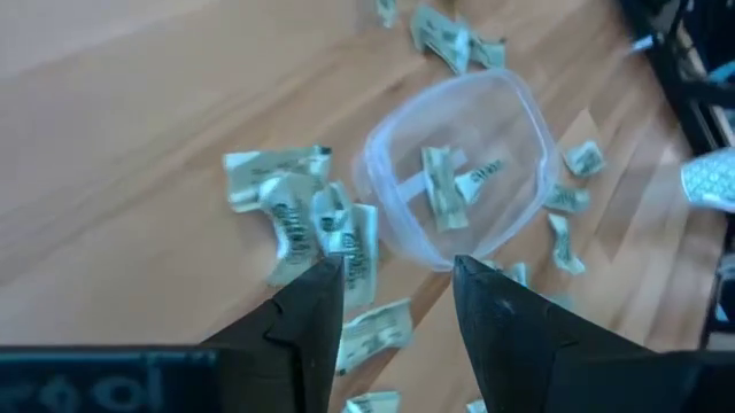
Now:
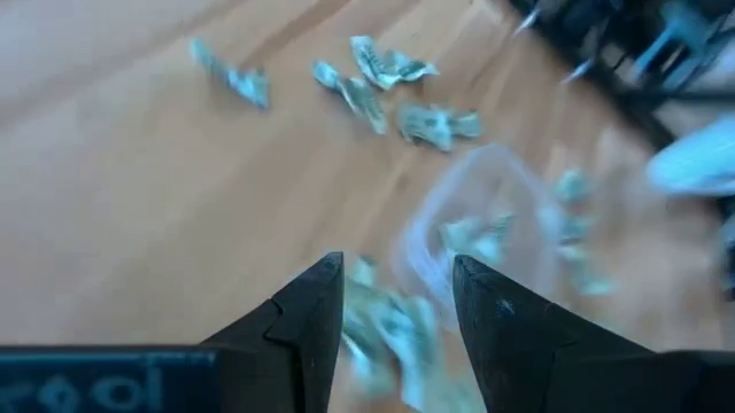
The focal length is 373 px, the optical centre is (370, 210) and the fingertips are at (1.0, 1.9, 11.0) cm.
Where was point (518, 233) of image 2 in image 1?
[507, 182]
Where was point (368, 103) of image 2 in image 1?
out of view
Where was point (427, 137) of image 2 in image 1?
[441, 52]
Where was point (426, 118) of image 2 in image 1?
[445, 30]
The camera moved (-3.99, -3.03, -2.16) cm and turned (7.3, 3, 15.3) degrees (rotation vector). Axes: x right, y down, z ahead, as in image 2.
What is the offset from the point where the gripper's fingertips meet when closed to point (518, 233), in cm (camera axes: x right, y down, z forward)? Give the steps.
Same point in image 1: (507, 182)
Lens distortion: small
Corrected for the turn = (507, 182) rotated by (-7.3, -3, -15.3) degrees = (479, 197)
Shift in x = 479 - 518 = -39 px
Pixels from centre = 479 - 370 = 109 px
Depth = (focal length · move right - pixels from centre · move ahead) / shift = (373 · (-3.99) - 109 · (-2.16)) / (-39) = (-1488.27 - (-235.44)) / (-39) = -1252.83 / (-39) = 32.1 cm
Right of the camera = (x - centre x) · depth / focal length = (518 - 370) · 32.1 / 373 = 12.7 cm
Down from the camera = (y - centre y) · depth / focal length = (233 - 210) · 32.1 / 373 = 2.0 cm
From the fingertips = (right, down, depth) - fingertips = (12.7, 2.0, 32.1) - (1.0, 1.9, 11.0) = (11.7, 0.1, 21.1) cm
Is that point where the fingertips would close? no
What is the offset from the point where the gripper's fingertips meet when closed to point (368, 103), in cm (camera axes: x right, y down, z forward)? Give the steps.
Same point in image 1: out of view, so can't triangulate
Estimated depth ≈ 29.3 cm
Right of the camera = (x - centre x) · depth / focal length = (368 - 370) · 29.3 / 373 = -0.2 cm
Down from the camera = (y - centre y) · depth / focal length = (103 - 210) · 29.3 / 373 = -8.4 cm
From the fingertips = (right, down, depth) - fingertips = (-0.2, -8.4, 29.3) - (1.0, 1.9, 11.0) = (-1.2, -10.3, 18.3) cm
Is that point where the fingertips would close? no
